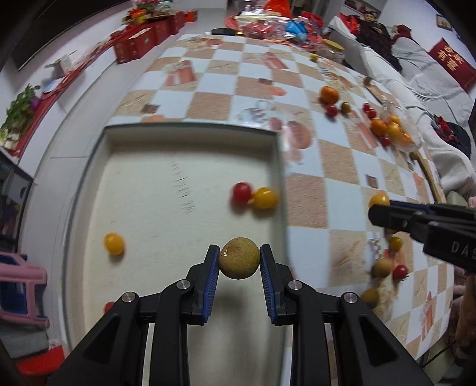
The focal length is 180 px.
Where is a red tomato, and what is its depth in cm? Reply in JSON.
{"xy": [242, 191], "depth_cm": 17.1}
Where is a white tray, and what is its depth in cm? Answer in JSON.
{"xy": [156, 185], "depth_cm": 17.9}
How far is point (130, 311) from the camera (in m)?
0.056
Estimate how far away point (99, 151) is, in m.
0.162
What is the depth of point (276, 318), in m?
0.065
